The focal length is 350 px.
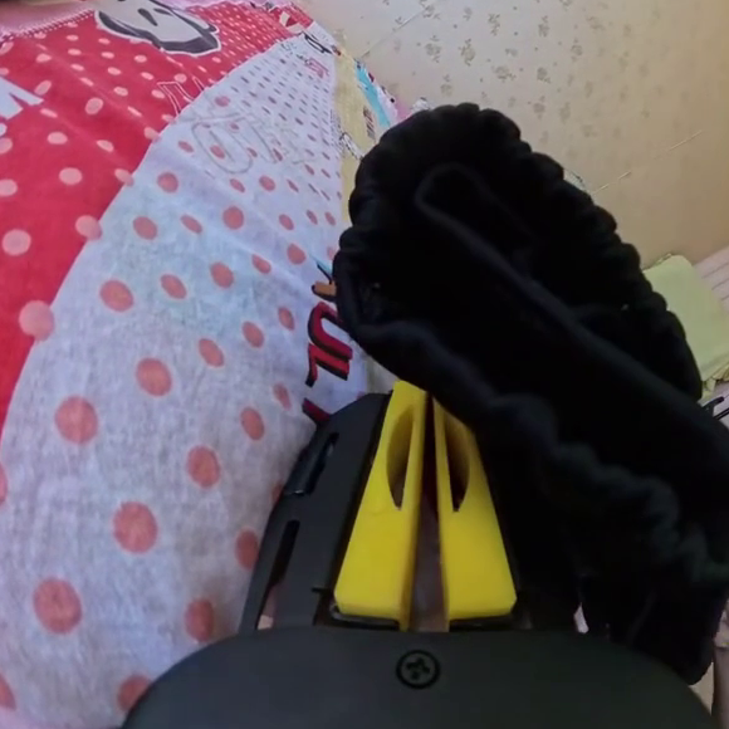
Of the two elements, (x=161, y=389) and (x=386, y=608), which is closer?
(x=386, y=608)

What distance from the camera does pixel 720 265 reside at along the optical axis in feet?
6.75

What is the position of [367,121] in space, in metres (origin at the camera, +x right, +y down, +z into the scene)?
(-0.013, -0.445, 0.576)

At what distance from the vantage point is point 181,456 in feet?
0.25

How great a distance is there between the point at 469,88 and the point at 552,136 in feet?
1.79

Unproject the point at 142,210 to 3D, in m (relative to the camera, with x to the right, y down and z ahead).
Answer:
(-0.078, -0.053, 0.106)

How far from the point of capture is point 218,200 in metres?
0.14

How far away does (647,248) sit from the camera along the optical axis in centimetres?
213.8

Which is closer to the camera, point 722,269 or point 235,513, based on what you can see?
point 235,513

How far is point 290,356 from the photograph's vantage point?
12.9 cm

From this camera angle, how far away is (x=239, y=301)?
0.403ft

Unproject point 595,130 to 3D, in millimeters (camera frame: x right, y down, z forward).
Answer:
(1202, -1363, 1466)

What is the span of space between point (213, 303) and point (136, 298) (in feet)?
0.09

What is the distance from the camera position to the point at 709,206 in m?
1.75

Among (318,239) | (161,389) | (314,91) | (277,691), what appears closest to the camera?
(277,691)

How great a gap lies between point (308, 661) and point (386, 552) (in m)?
0.03

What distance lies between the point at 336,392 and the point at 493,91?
190.5 centimetres

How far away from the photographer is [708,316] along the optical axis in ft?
6.09

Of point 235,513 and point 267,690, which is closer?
point 267,690

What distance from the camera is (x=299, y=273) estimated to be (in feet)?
0.53

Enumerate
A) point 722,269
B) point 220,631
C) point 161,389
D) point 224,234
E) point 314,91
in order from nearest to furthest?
1. point 220,631
2. point 161,389
3. point 224,234
4. point 314,91
5. point 722,269

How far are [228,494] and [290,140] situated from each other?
260 mm

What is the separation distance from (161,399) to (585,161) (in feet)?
7.72
